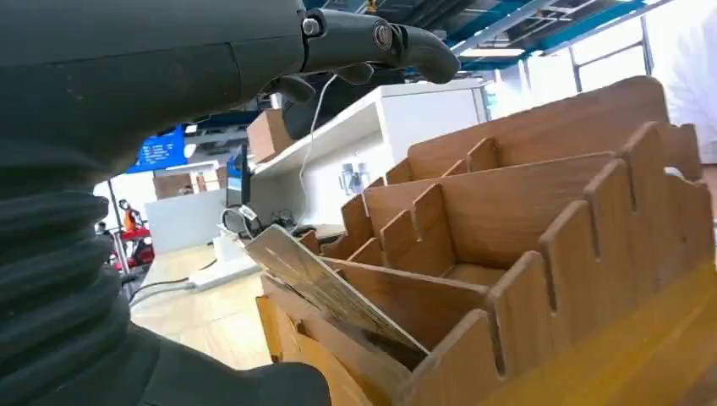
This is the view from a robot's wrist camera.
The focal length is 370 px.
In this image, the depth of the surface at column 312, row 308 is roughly 16 cm.
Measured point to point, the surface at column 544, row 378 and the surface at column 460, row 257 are 11 cm apart.
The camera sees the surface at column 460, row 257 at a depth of 21 cm.
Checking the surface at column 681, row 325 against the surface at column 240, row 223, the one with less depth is the surface at column 681, row 325.
